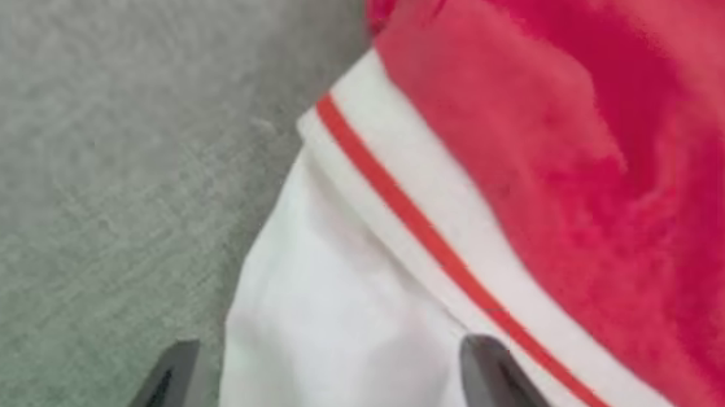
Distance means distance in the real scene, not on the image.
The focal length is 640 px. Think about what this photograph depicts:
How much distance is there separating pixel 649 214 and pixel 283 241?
7.8 centimetres

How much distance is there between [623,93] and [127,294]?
0.11m

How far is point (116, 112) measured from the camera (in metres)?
0.13

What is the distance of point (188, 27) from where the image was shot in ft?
0.44

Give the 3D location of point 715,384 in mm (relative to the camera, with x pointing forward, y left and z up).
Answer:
(137, -76, -39)

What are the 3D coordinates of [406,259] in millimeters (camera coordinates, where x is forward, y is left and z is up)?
(119, -8, -11)

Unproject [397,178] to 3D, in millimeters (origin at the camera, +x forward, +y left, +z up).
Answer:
(119, -6, 4)

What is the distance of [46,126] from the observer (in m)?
0.12

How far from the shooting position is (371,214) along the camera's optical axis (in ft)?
0.40

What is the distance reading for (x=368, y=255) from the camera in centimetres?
12.4

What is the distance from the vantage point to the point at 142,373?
116mm

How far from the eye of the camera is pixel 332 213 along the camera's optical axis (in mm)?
126

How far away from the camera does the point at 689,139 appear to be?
135mm

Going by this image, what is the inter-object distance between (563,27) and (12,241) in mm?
118

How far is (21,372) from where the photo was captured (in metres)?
0.11

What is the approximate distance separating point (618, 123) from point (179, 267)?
94 mm

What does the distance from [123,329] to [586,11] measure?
0.372 feet

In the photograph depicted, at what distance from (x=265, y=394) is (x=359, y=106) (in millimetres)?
56
